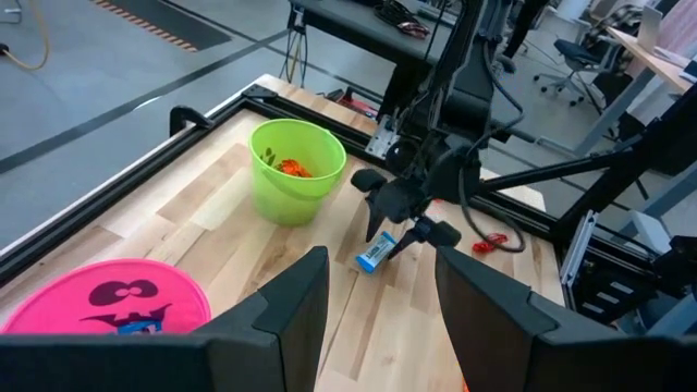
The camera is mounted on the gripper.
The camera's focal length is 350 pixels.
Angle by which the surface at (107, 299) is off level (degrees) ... 82
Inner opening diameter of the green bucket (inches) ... 5.6
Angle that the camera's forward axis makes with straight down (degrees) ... 49
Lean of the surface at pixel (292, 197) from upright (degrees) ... 8
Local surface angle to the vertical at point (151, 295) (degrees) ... 9
